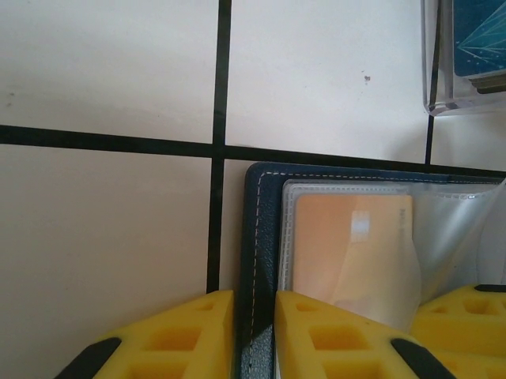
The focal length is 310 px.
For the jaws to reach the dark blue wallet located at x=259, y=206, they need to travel 0 cm to the right, 3 cm up and 1 cm forward.
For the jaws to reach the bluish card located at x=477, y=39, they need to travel 9 cm to the right, 7 cm up and 7 cm forward.
